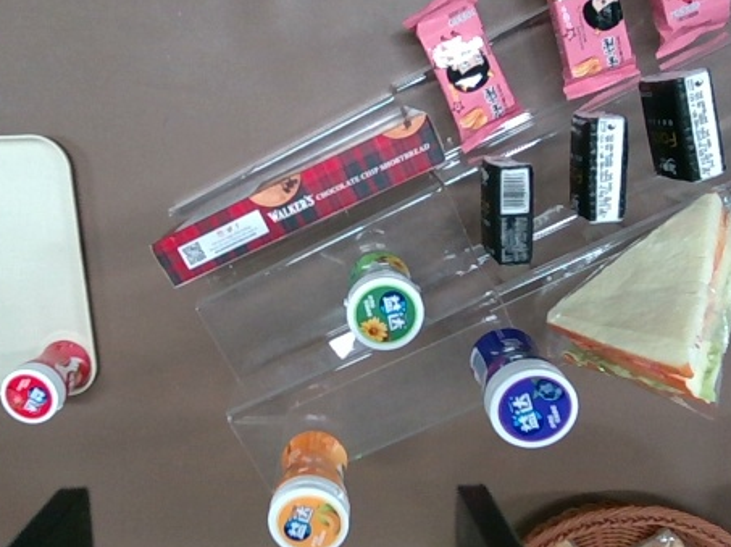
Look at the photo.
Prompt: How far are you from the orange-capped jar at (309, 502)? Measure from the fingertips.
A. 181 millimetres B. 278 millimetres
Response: B

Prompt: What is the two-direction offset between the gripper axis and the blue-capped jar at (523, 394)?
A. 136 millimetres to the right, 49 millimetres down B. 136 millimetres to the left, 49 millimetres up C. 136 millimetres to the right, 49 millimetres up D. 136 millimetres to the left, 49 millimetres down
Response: A

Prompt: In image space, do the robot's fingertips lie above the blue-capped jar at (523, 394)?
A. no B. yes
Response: A

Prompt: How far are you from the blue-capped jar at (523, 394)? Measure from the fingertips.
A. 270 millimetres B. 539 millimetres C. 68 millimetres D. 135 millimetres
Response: A

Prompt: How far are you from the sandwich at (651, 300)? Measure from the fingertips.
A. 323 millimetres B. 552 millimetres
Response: A

